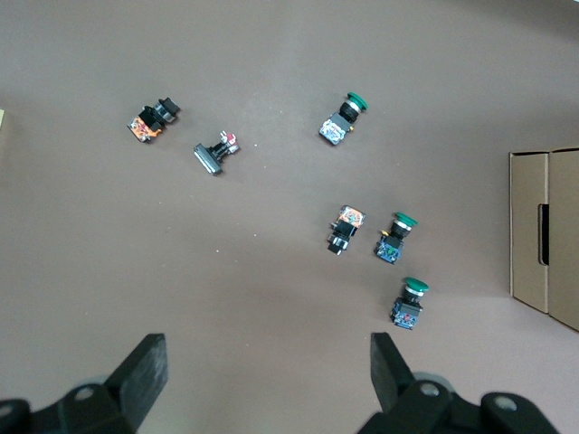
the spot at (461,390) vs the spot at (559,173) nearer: the spot at (559,173)
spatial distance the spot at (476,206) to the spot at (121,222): 58 centimetres
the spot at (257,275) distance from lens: 58 centimetres
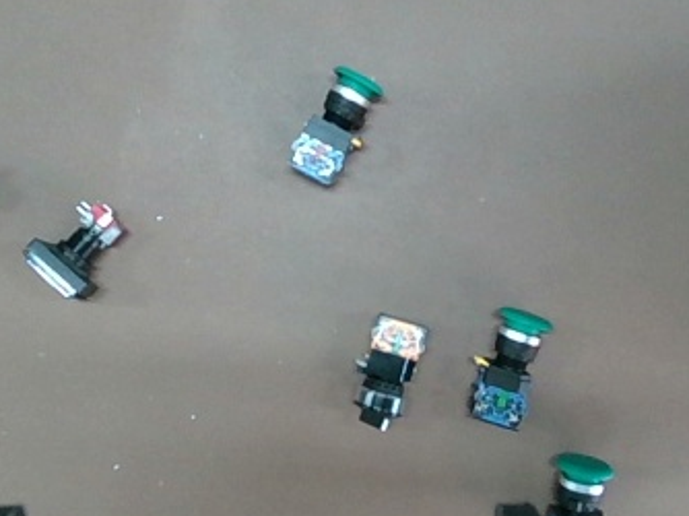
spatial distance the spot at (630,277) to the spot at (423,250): 15 centimetres
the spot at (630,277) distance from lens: 57 centimetres
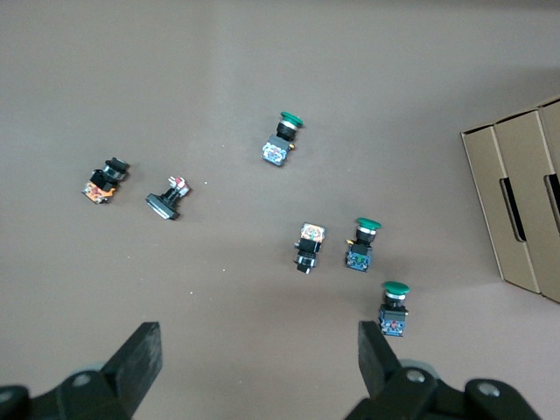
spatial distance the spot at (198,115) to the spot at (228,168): 10 centimetres
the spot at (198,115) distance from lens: 54 centimetres
